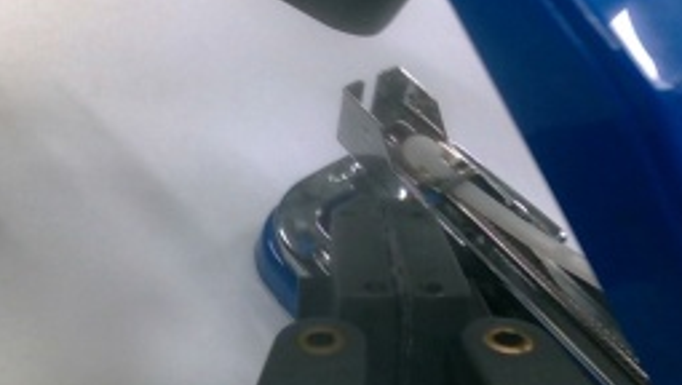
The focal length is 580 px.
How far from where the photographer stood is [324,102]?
0.572 ft

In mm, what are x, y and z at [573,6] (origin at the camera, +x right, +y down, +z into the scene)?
(25, -20, 64)

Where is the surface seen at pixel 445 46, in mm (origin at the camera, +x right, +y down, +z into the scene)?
(35, -49, 197)

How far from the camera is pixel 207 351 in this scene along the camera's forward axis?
0.393 feet

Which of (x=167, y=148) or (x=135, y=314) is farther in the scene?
(x=167, y=148)

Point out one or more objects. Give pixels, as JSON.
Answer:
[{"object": "silver staple channel", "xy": [456, 177]}]

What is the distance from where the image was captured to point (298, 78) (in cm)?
18.1

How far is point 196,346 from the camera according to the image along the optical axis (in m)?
0.121

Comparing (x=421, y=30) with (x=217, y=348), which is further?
(x=421, y=30)

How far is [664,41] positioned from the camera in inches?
2.47

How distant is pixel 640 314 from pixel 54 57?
0.178m

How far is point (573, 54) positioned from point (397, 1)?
1.36 inches

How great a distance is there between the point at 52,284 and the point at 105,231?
1.7cm

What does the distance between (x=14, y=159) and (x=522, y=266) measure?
13.2 centimetres

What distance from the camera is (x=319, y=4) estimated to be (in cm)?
9.0

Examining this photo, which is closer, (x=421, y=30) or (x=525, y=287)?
(x=525, y=287)

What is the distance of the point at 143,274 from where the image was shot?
0.431 ft

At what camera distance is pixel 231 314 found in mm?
126
